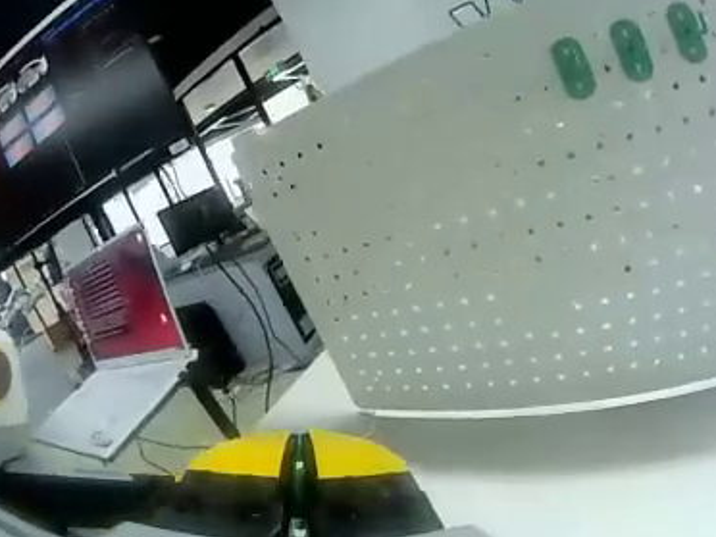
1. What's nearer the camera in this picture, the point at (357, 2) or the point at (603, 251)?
the point at (603, 251)
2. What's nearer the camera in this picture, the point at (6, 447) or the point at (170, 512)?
the point at (170, 512)
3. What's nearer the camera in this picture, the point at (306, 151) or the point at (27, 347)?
the point at (306, 151)
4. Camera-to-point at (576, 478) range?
0.296 m
